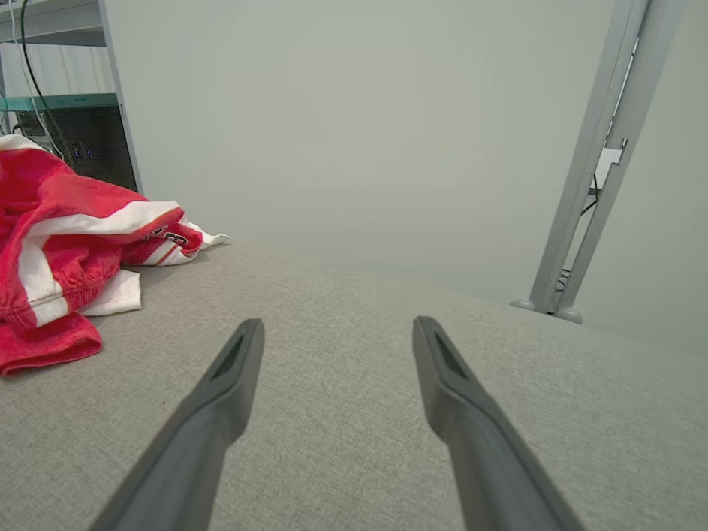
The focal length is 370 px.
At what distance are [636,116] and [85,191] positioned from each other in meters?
0.655

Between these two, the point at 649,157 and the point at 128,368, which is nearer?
the point at 128,368

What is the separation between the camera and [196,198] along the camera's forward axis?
2.954ft

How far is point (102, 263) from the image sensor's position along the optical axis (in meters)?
0.301

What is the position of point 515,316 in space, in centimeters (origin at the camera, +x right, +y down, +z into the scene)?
(14.9, 4.8, 34.7)

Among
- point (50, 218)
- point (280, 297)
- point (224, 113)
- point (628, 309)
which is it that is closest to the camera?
point (50, 218)

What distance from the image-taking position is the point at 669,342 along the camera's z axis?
1.852 ft

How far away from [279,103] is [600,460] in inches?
28.38

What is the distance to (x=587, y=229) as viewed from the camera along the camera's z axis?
22.60 inches

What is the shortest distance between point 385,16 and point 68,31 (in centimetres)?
89.0

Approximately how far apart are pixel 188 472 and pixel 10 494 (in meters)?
0.184

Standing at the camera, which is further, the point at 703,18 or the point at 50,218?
the point at 703,18

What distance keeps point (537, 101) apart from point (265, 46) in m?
0.474

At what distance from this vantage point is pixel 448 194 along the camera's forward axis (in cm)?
63.6

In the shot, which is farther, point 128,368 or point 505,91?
point 505,91

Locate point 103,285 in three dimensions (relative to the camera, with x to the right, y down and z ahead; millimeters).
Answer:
(-210, 16, 296)

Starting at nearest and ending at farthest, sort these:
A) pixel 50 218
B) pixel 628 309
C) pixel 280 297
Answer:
pixel 50 218
pixel 280 297
pixel 628 309

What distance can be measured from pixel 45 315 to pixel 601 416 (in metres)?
0.369

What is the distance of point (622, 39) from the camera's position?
487 millimetres

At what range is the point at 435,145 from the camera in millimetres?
622

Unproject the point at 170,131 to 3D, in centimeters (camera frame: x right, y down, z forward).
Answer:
(-43.1, -31.3, 86.4)

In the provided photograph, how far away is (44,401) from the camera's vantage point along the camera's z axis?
0.207 m

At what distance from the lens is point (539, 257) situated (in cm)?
60.9
